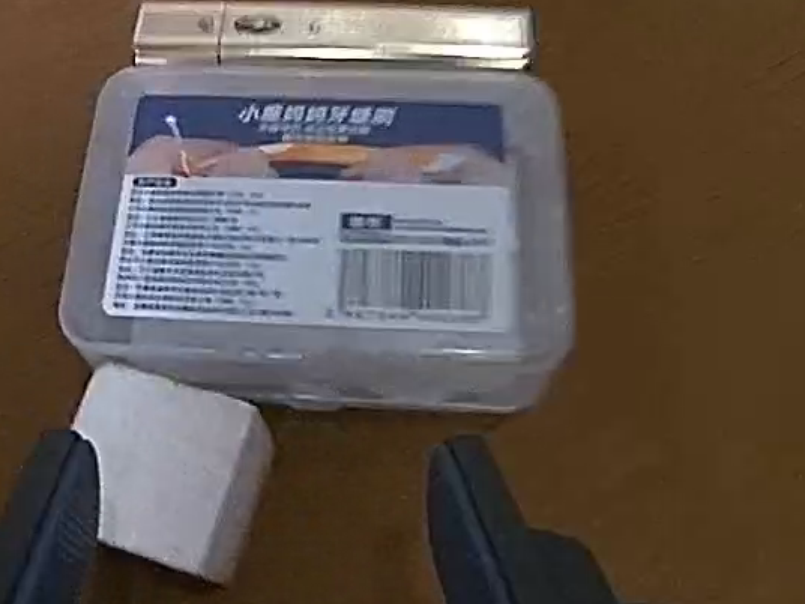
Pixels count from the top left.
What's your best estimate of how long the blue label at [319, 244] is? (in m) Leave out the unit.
0.071
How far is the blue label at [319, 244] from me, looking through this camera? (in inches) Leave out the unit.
6.2
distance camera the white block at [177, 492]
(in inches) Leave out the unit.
5.7
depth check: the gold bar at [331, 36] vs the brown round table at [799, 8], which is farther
brown round table
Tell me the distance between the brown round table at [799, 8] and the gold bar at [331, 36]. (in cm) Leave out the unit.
16.3
